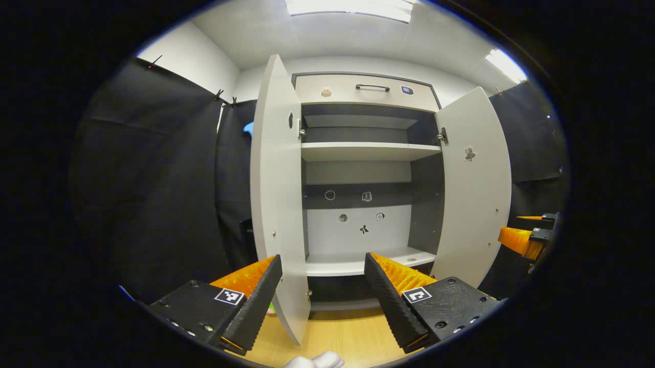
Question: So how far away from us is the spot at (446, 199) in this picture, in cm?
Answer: Depth: 39.1 cm.

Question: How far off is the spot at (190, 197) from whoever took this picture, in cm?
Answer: Approximately 57.1 cm.

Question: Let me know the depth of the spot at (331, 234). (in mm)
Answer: Approximately 675 mm.

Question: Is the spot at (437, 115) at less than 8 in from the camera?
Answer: no

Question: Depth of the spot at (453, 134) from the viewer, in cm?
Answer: The spot at (453, 134) sits about 33.4 cm away.

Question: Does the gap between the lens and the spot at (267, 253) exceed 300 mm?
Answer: no

